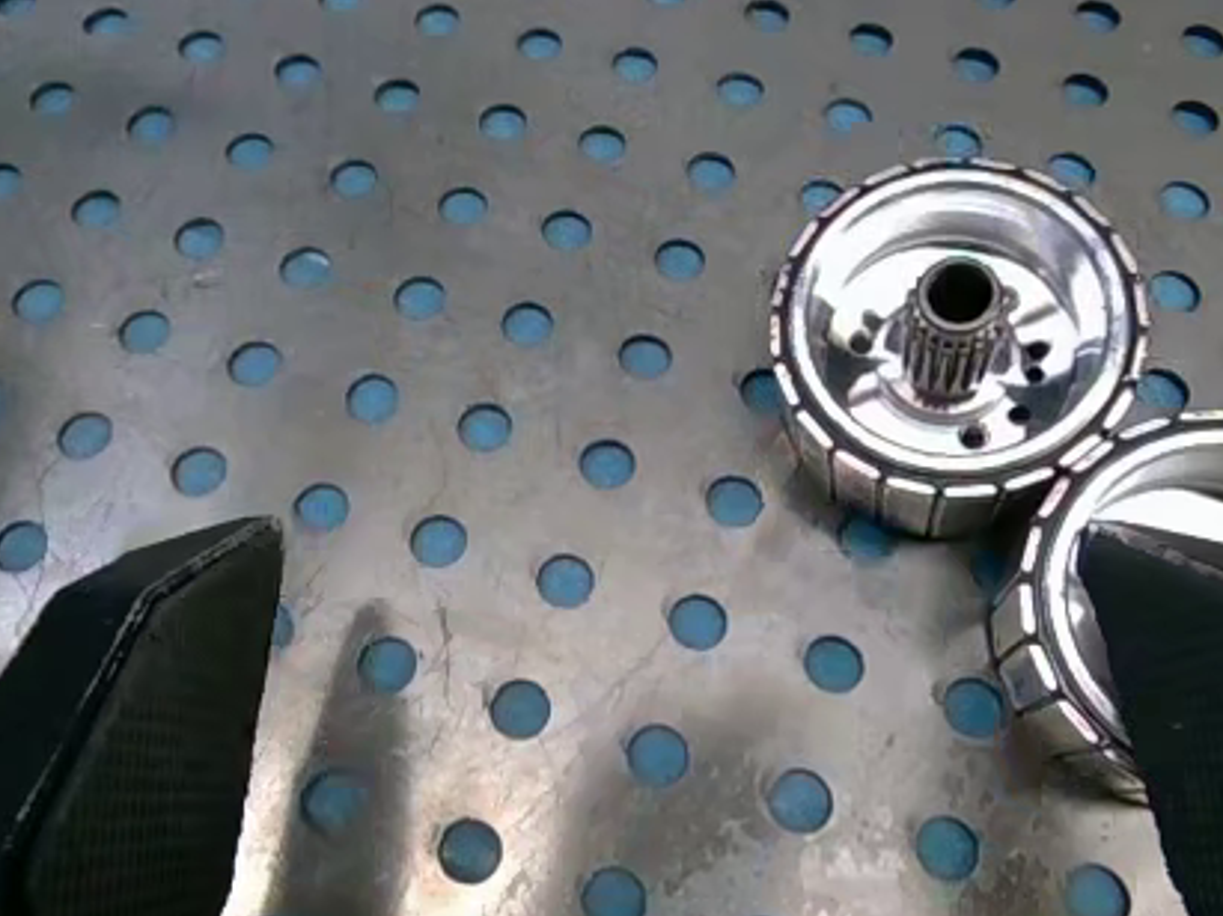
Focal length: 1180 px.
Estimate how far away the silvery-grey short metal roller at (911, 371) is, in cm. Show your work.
True size: about 4.4 cm
Opposite edges: (807, 468), (1091, 205)
Size in pixels = sqrt((1091 - 807)^2 + (468 - 205)^2) = 387 px
Depth = focal length * true size / size in pixels = 1180 * 4.4 / 387 = 13.4 cm
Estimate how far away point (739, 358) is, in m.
0.14
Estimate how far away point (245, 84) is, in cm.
16.5
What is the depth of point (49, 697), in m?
0.07
